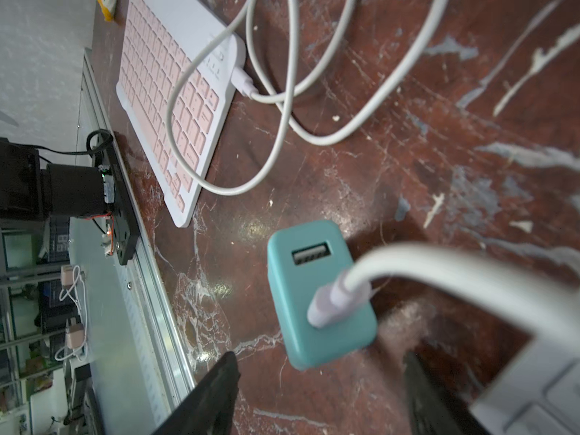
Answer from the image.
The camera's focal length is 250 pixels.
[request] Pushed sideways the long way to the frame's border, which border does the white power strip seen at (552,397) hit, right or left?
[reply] left
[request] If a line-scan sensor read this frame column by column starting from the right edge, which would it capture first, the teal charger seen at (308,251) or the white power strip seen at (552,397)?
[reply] the white power strip
